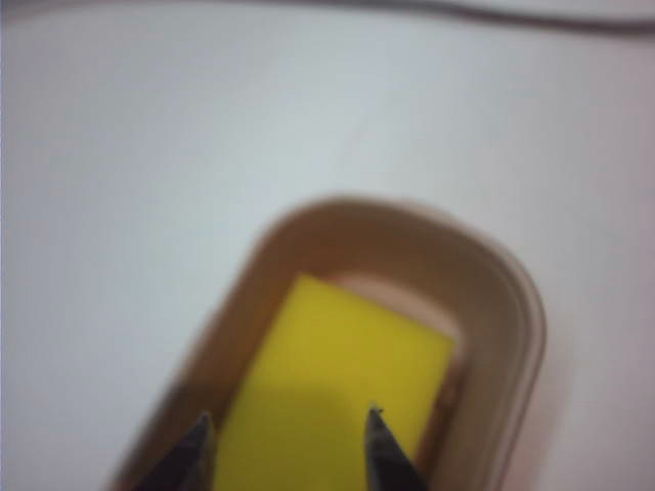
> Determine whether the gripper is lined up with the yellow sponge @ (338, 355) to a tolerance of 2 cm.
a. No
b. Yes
a. No
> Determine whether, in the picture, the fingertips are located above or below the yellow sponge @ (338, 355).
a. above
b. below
b. below
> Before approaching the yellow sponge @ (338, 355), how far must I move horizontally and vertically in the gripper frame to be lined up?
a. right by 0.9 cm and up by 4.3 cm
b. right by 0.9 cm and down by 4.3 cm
b. right by 0.9 cm and down by 4.3 cm
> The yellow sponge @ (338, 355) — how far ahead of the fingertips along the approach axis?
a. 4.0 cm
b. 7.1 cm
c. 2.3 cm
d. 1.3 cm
b. 7.1 cm
